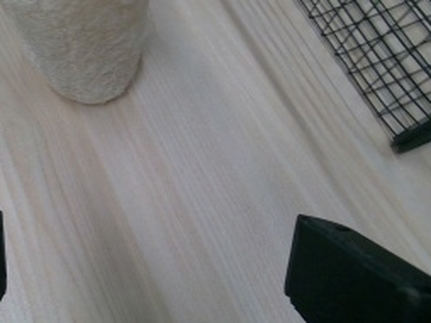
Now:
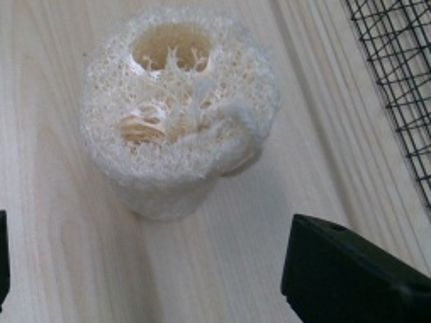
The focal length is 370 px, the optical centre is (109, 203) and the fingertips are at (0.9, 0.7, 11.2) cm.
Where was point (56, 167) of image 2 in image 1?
out of view
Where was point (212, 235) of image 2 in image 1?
[149, 113]
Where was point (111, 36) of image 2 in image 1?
out of view
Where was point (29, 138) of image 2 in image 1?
out of view
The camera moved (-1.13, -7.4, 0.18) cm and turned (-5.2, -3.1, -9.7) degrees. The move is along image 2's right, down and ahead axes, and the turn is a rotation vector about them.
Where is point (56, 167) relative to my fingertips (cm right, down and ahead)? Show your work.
Same point in image 1: out of view, so can't triangulate
Estimated depth ≈ 19.2 cm
Right of the camera = (x - centre x) · depth / focal length = (56 - 109) · 19.2 / 370 = -2.8 cm
Down from the camera = (y - centre y) · depth / focal length = (167 - 203) · 19.2 / 370 = -1.9 cm
Offset = (right, down, depth) - fingertips = (-2.8, -1.9, 19.2) - (0.9, 0.7, 11.2) = (-3.7, -2.6, 8.0) cm
Would closing now pinch that exact spot? no
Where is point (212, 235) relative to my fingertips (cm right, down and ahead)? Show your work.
Same point in image 1: (149, 113)
Lens distortion: small
Without the rotation = (149, 113) rotated by (5.2, 3.1, 9.7) degrees = (189, 86)
Parallax in y = 86 - 235 = -149 px
Pixels from centre = 86 - 203 = -117 px
Depth = (focal length · move down - pixels from centre · move ahead) / parallax = (370 · (-7.4) - (-117) · 0.18) / (-149) = (-2738 - (-21.06)) / (-149) = -2716.94 / (-149) = 18.2 cm
Right of the camera = (x - centre x) · depth / focal length = (212 - 109) · 18.2 / 370 = 5.1 cm
Down from the camera = (y - centre y) · depth / focal length = (235 - 203) · 18.2 / 370 = 1.6 cm
Offset = (right, down, depth) - fingertips = (5.1, 1.6, 18.2) - (0.9, 0.7, 11.2) = (4.2, 0.9, 7.0) cm
Would closing now pinch that exact spot? no
